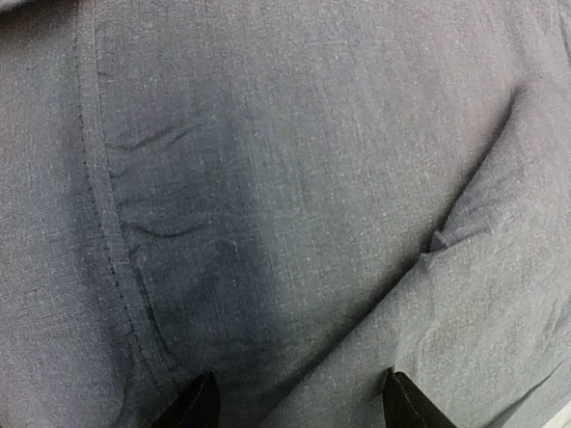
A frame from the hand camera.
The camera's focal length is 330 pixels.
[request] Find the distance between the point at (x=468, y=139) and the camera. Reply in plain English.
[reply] The point at (x=468, y=139) is at a depth of 0.100 meters.
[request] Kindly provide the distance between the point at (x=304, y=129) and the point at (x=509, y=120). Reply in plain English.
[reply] The real-world distance between the point at (x=304, y=129) and the point at (x=509, y=120) is approximately 0.083 meters.
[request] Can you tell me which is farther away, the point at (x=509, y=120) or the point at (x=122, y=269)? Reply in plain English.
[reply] Depth comparison of the point at (x=509, y=120) and the point at (x=122, y=269): the farther is the point at (x=509, y=120).
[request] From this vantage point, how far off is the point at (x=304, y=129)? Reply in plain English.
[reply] From the look of it, the point at (x=304, y=129) is 0.092 meters from the camera.
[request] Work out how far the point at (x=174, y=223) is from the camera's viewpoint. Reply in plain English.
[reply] Seen from the camera, the point at (x=174, y=223) lies at a depth of 0.084 meters.
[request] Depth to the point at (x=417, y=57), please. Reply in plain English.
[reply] The camera's distance to the point at (x=417, y=57) comes out to 0.097 meters.
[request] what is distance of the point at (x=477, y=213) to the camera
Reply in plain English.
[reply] The depth of the point at (x=477, y=213) is 0.095 meters.
